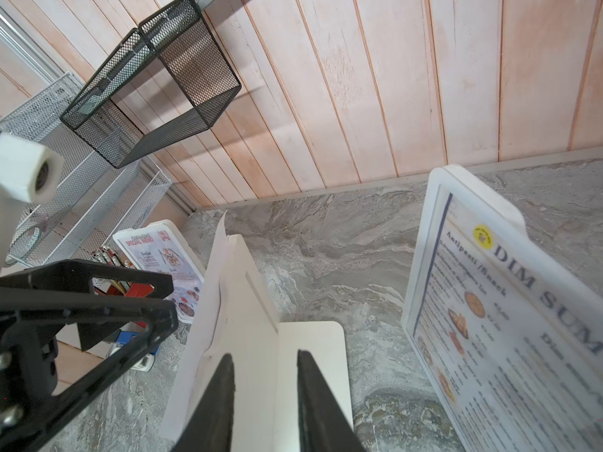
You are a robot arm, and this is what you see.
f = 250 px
**Does the surface at (x=262, y=124) lie farther from the camera than the surface at (x=434, y=284)?**
yes

**Compute the norm of the vector from the surface at (x=352, y=295) to the surface at (x=561, y=328). Report lengths in centimetres.**
26.9

**The surface at (x=352, y=295) closer than the surface at (x=103, y=158)?**
yes

